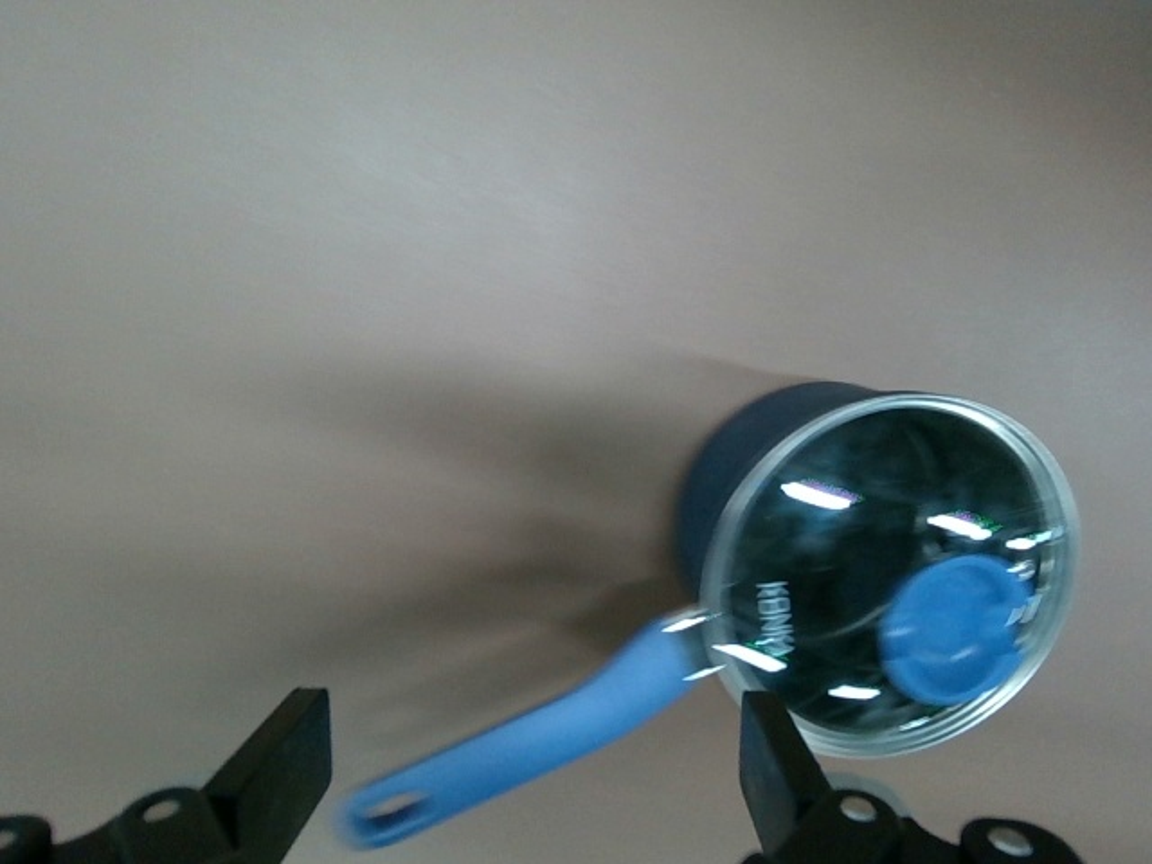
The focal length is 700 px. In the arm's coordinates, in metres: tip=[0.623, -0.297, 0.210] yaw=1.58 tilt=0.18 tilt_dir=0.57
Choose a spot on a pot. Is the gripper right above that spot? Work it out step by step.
Pot: pixel (846, 540)
Going straight down, the gripper lands at: (521, 462)
Error right in the image: about 0.142 m
Error up in the image: about -0.020 m
Image right, in the arm's axes = (cos(yaw), sin(yaw)) = (cos(1.58), sin(1.58)) = (-0.009, 1.000)
Image up, in the arm's axes = (-sin(yaw), cos(yaw)) = (-1.000, -0.009)
Move = error right * image right + error up * image up = 0.142 * (-0.009, 1.000) + (-0.020) * (-1.000, -0.009) = (0.019, 0.142) m
Target = tip + move = (0.623, -0.297) + (0.019, 0.142) = (0.642, -0.155) m
Length of the move = sqrt(0.019^2 + 0.142^2) = 0.143 m
Lined up (within 0.02 m)? 0.143 >= 0.02, so no
